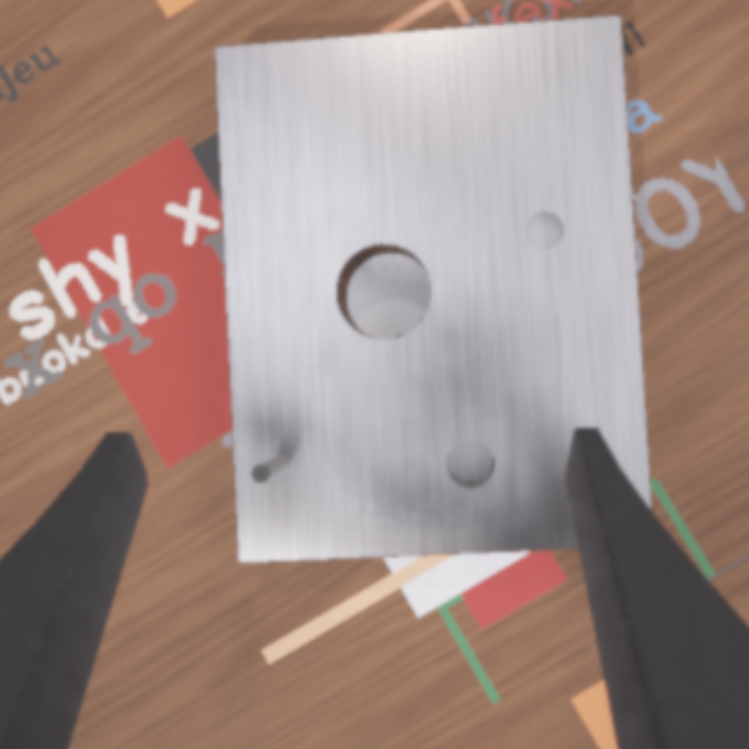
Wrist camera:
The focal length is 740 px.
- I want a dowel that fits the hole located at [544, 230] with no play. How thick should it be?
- 0.4 in
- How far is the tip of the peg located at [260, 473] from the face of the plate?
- 0.7 in
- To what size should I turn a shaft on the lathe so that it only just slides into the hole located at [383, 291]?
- 0.9 in
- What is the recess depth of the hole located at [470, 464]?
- 0.4 in
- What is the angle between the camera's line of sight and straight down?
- 7°
